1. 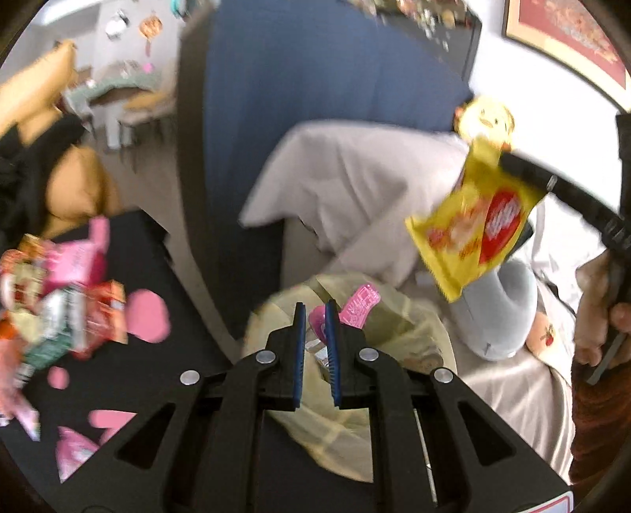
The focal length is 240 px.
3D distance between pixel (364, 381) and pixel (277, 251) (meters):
0.534
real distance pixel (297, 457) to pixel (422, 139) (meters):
0.553
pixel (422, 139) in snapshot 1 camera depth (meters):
0.428
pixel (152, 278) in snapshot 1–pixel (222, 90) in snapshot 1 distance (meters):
0.286
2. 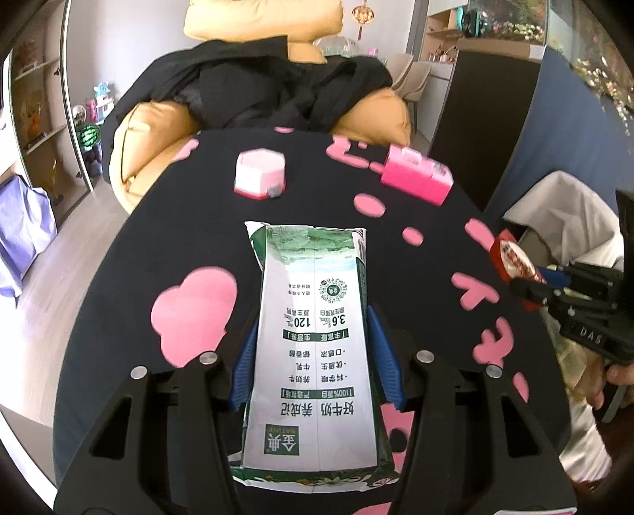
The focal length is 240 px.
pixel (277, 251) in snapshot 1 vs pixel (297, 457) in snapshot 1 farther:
pixel (277, 251) in snapshot 1
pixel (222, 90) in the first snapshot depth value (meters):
0.285
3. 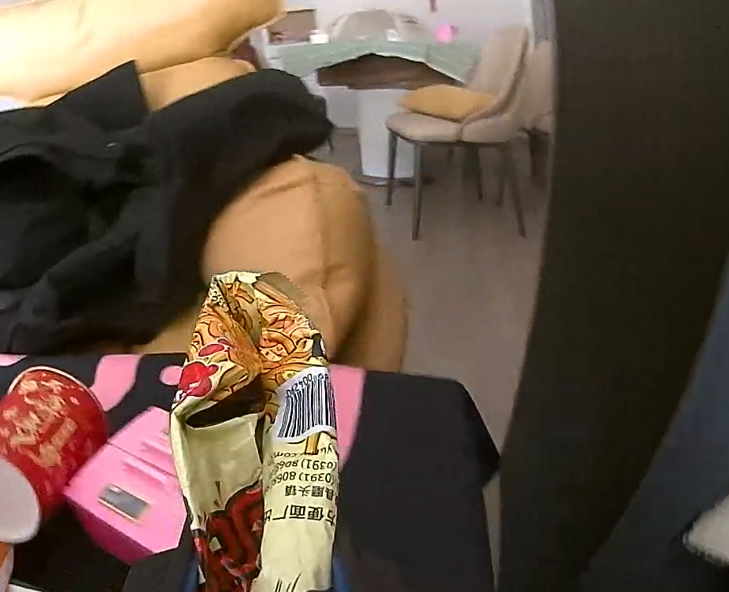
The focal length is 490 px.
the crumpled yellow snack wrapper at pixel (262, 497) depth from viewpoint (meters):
0.098
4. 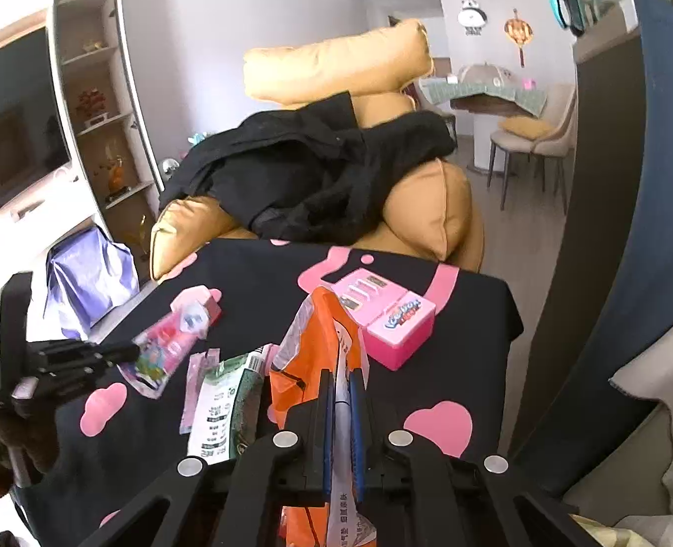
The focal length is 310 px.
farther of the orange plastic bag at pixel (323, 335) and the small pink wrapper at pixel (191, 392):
small pink wrapper
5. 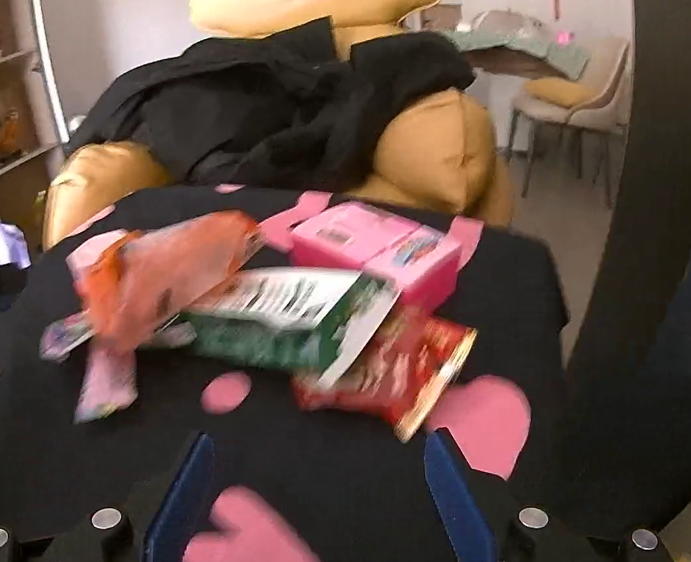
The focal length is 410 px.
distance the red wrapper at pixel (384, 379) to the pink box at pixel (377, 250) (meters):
0.099
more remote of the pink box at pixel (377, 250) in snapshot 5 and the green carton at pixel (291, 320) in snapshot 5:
pink box
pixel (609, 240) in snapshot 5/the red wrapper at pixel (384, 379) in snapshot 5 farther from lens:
pixel (609, 240) in snapshot 5
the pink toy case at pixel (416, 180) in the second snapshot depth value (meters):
0.336
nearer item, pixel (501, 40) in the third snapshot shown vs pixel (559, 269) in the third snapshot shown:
pixel (559, 269) in the third snapshot shown
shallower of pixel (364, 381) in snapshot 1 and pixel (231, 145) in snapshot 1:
pixel (364, 381) in snapshot 1
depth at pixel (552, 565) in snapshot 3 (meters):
0.426
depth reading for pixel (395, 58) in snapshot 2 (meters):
1.626
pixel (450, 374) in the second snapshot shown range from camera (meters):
0.064
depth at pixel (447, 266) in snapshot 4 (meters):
0.439
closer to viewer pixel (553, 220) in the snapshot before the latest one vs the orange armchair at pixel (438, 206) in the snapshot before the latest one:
orange armchair at pixel (438, 206) in the snapshot before the latest one
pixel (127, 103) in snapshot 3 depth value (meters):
0.659
